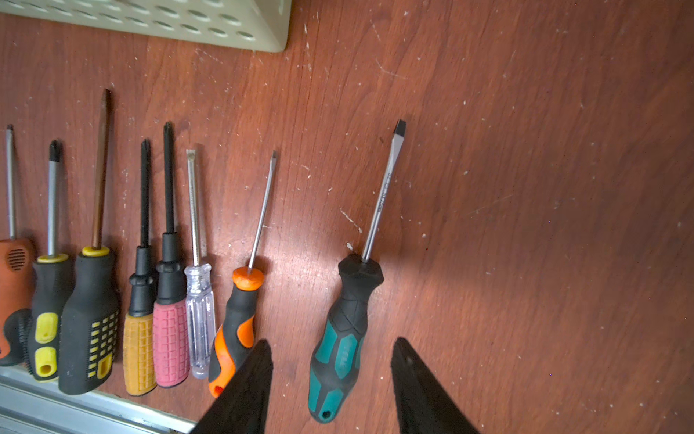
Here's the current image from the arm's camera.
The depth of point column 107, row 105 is 0.147m.
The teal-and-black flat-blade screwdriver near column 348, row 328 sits 0.143m from the camera.
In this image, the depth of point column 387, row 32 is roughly 0.137m.
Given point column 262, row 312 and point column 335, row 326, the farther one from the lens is point column 262, row 312.
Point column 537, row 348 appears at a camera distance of 0.164m.
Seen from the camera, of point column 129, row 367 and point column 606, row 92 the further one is point column 129, row 367.
